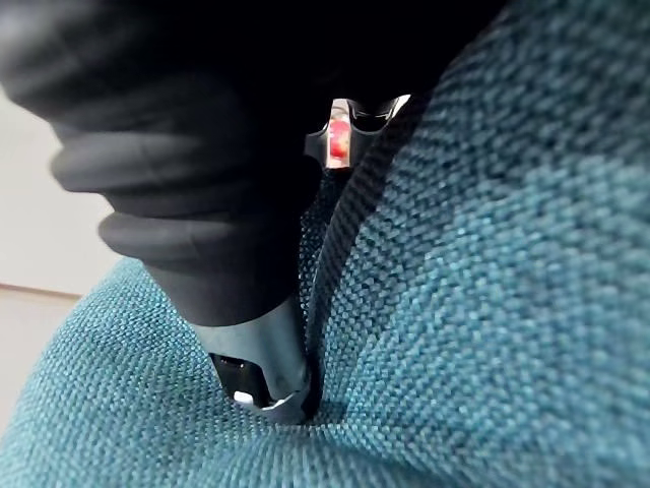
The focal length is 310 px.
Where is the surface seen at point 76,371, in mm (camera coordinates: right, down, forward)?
(-63, 30, 80)

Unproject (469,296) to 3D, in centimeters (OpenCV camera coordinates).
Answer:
(3.0, 0.8, 6.0)

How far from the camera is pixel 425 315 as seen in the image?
2.56 inches

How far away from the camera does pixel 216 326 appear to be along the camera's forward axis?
6.7cm

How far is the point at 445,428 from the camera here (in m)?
0.063

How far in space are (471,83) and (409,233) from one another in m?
0.030

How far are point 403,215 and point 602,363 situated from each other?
4.2 centimetres

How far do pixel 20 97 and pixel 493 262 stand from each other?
82mm

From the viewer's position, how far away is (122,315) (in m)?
0.090

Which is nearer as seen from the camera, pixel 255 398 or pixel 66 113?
pixel 66 113

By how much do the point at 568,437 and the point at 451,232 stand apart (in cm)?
3.9

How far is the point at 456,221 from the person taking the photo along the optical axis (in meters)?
0.060

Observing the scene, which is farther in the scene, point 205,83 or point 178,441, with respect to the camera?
point 178,441

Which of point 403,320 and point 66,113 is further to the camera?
point 403,320

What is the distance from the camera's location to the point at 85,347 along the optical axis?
0.276 feet

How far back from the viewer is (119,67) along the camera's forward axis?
40 millimetres

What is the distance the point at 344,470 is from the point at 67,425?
0.068 m

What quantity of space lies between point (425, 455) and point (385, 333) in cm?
2.6

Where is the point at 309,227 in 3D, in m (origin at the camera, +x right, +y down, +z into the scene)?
(-0.002, -0.009, 0.092)

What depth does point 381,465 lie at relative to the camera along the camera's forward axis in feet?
0.217

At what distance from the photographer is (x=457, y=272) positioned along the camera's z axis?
6.1cm
